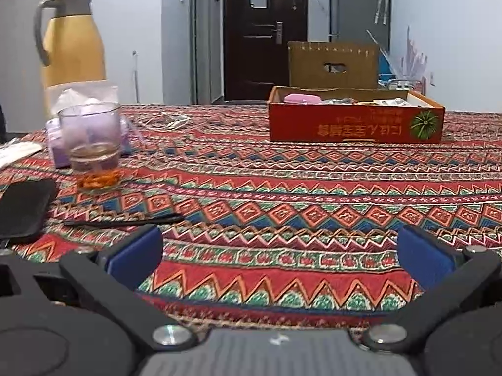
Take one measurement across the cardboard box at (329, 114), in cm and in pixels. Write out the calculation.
True size ≈ 31.9 cm
Endpoints: (268, 113), (444, 117)
Apparent size = √((444 − 268)² + (117 − 113)²) = 176 px
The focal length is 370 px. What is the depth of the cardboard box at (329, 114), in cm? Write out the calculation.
Distance = focal length × true size ÷ apparent size = 370 × 31.9 ÷ 176 = 67.1 cm
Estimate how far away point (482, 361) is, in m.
0.04
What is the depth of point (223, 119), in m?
0.81
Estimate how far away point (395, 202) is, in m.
0.41
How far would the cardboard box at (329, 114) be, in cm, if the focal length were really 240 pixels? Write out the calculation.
Distance = focal length × true size ÷ apparent size = 240 × 31.9 ÷ 176 = 43.5 cm
